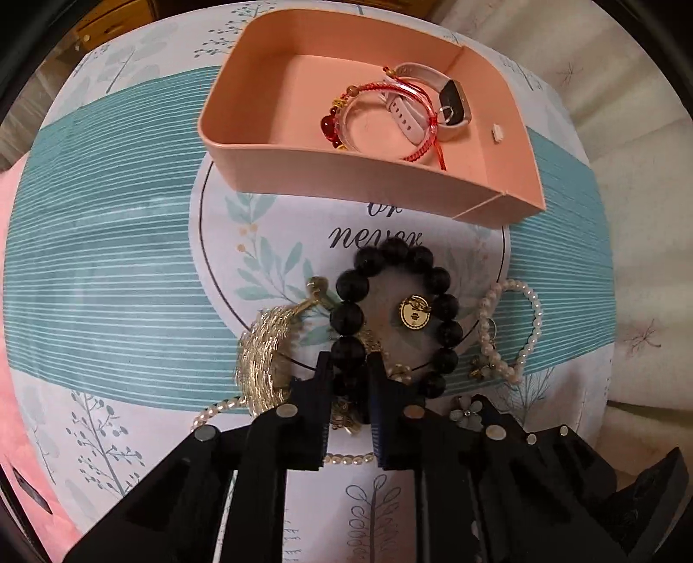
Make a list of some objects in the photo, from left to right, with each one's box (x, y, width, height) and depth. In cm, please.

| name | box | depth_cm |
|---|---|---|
| pearl necklace | [191, 396, 185, 70] | 11.8 |
| white pearl bracelet | [191, 396, 54, 36] | 11.8 |
| pink plastic box | [198, 9, 347, 218] | 12.6 |
| red braided bracelet | [321, 67, 126, 103] | 12.8 |
| white pearl bracelet | [324, 452, 52, 14] | 13.1 |

